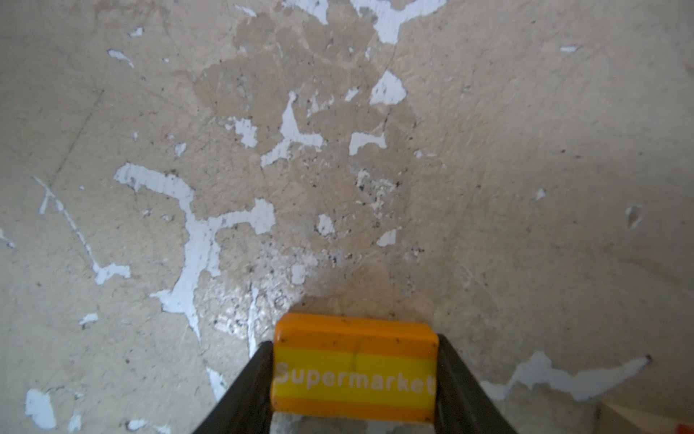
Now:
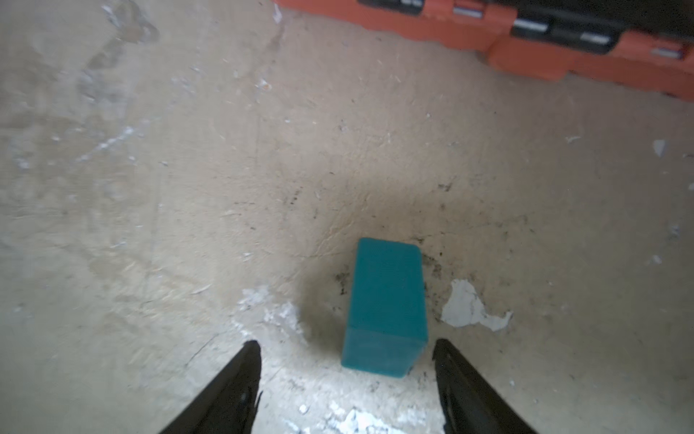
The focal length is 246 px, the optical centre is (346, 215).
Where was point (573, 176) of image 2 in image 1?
out of view
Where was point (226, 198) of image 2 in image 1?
out of view
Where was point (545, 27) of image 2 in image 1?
out of view
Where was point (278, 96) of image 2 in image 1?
out of view
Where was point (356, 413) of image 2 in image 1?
out of view
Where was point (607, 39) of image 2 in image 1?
out of view
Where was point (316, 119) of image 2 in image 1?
out of view
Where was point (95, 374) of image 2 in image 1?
[21, 0]
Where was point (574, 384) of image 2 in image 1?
out of view
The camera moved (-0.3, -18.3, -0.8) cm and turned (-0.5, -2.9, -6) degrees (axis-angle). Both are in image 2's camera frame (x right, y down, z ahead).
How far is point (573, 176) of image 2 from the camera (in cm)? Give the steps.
In image 1: out of view, so can't triangulate
Depth ~ 11.4 cm
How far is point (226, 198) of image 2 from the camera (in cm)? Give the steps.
In image 1: out of view, so can't triangulate
Depth ~ 12.5 cm
